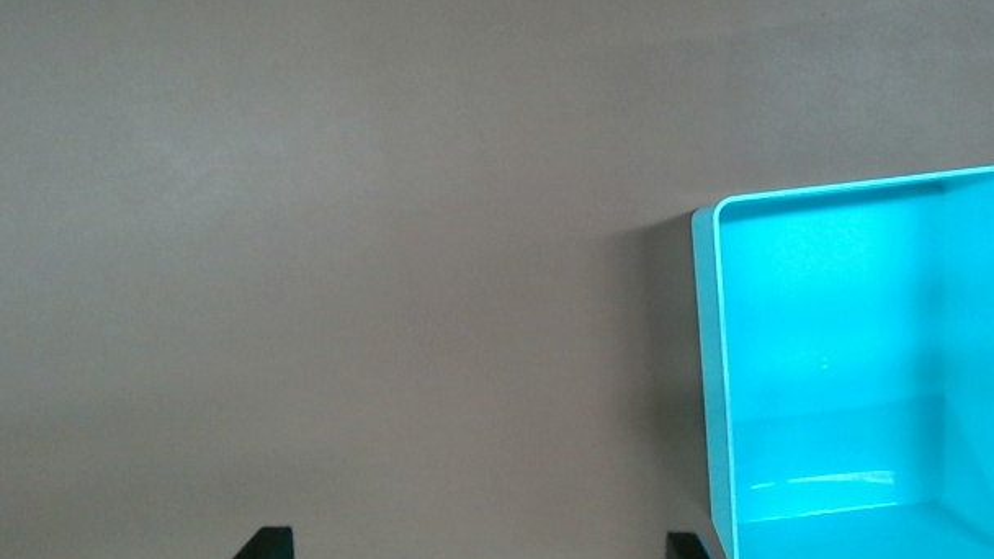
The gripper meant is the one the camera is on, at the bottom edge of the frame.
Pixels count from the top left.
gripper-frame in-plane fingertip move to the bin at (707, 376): 17 cm to the right / 4 cm down
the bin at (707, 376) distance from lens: 56 cm
